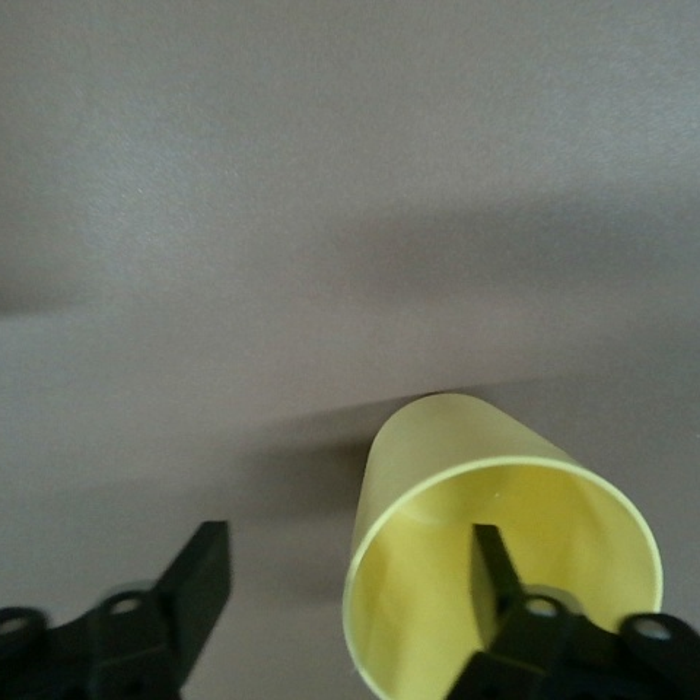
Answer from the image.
Which direction, left or right, aligns the end effector with the cup located at (438, 467)?
a: left
b: right
Answer: b
From the camera's perspective on the wrist, up or down to point at the cup located at (438, 467)?
a: up
b: down
Answer: a
